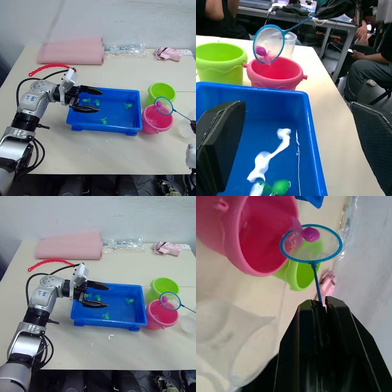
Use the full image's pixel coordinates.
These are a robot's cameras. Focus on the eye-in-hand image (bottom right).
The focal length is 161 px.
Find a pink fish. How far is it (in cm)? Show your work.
Position in the image: (311, 234)
Edge pixels: (295, 246), (306, 227)
Apparent size = sqrt((306 - 295)^2 + (246 - 227)^2) = 22 px
Actual size ≈ 3.0 cm
Depth = focal length * actual size / apparent size = 161 * 3.0 / 22 = 22.0 cm
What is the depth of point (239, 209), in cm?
14.2
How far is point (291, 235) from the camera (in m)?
0.21
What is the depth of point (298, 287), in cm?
32.6
